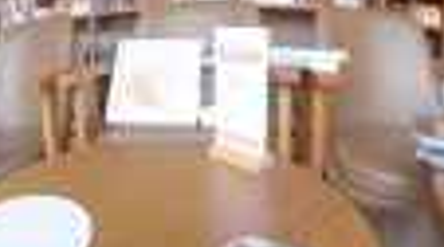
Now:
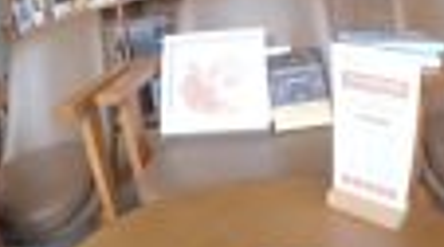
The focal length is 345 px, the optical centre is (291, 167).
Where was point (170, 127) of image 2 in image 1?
[114, 116]
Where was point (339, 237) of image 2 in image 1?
[210, 174]
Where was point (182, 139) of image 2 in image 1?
[123, 126]
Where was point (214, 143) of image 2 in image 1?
[147, 131]
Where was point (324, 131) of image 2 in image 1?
hidden
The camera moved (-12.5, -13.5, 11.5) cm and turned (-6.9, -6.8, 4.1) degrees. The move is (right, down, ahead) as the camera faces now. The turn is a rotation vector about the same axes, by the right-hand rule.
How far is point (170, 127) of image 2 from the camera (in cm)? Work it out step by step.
In image 1: (114, 116)
Lens distortion: too large to triangulate
Estimated depth ~ 90.1 cm
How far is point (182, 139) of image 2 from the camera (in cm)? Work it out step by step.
In image 1: (123, 126)
Lens distortion: too large to triangulate
Estimated depth ~ 90.1 cm
